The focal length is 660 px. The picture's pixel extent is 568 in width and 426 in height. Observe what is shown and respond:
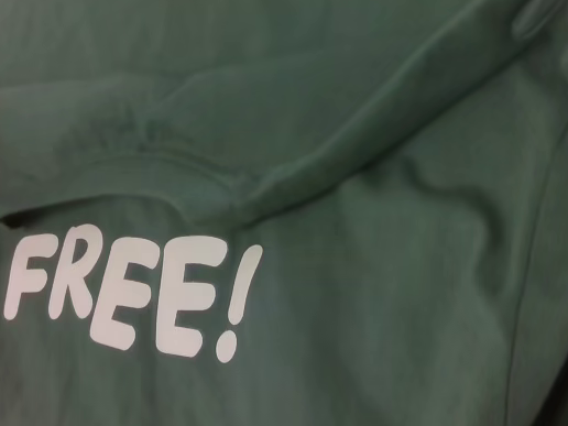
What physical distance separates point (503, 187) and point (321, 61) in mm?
104

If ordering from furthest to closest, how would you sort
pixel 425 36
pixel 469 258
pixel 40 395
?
pixel 40 395
pixel 425 36
pixel 469 258

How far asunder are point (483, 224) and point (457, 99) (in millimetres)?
51

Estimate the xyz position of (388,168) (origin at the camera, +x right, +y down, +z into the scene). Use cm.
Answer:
(4.1, -1.7, 26.1)

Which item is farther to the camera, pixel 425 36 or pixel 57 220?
pixel 57 220

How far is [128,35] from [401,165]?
0.209m

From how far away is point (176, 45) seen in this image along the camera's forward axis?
1.194 ft

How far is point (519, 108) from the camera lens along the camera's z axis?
242mm

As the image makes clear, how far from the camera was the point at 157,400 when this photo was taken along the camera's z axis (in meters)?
0.296

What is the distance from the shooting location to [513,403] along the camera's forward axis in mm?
213

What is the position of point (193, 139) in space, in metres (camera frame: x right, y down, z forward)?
(-0.044, -0.036, 0.324)

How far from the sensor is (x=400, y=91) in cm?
25.3

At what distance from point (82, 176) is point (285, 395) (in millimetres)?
183

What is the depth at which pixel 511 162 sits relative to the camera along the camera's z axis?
237mm

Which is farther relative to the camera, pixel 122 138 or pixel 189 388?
pixel 122 138

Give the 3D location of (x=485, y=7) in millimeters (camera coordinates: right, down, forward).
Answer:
(76, -77, 249)

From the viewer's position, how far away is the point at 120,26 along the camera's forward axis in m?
0.400

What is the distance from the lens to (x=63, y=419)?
32.6cm

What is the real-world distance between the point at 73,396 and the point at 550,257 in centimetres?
23.0

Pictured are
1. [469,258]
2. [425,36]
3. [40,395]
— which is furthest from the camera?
[40,395]

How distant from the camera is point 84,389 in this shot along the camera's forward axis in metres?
0.325

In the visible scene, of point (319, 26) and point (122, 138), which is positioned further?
point (122, 138)
